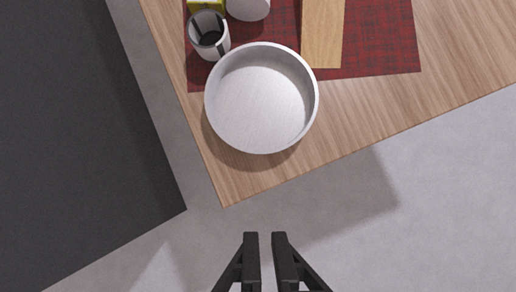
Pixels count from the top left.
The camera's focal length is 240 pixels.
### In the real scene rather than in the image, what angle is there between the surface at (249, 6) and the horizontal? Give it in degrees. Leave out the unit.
90

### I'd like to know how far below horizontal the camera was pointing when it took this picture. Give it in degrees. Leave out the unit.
85

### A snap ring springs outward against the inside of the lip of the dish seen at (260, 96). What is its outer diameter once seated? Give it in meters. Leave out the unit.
0.111

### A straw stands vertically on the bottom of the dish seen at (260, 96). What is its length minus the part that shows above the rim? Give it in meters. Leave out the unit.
0.023

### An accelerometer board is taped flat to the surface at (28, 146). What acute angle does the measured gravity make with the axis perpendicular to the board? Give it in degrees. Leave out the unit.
90

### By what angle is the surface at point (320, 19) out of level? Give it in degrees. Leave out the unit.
16

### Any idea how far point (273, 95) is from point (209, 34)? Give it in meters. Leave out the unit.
0.105

